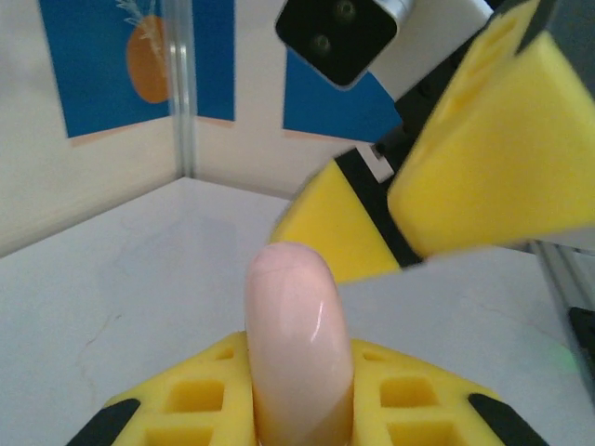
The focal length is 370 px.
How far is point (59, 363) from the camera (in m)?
0.342
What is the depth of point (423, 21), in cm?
14.0
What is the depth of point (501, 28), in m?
0.092
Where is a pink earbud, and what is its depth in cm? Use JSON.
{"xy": [296, 327], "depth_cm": 6.6}
